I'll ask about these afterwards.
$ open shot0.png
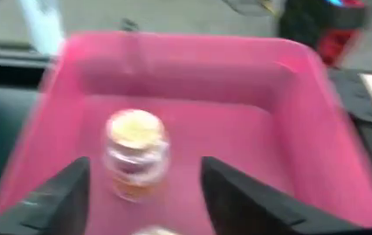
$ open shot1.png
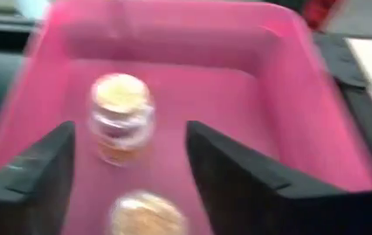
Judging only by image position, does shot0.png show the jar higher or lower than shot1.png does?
Lower

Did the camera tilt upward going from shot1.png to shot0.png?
Yes

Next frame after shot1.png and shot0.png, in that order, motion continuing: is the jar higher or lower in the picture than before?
Lower

